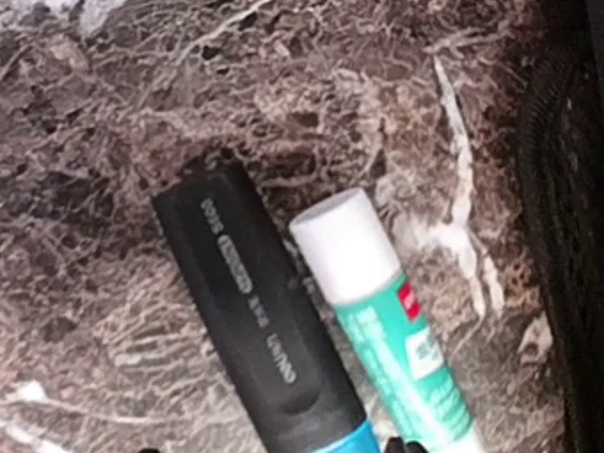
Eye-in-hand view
Calculate the distance from point (311, 199) to point (50, 347). (in centimeters) Just the number.
8.0
Calculate the distance from point (512, 254) to point (462, 334). (in centimeters) Just the number.
2.6
Calculate the distance from point (478, 55) to point (416, 185). (in centimeters) Just the number.
3.9
Estimate the camera's range to point (311, 199). (in centimeters) Just the number.
15.4
From where this photo was taken, how far away is point (439, 365) in centimeters? Just the number.
14.5
how far away is point (462, 334) from the camera in this shot
(in centimeters) Just the number.
16.3
i need the depth for point (416, 185)
(in centimeters) Just the number.
15.6
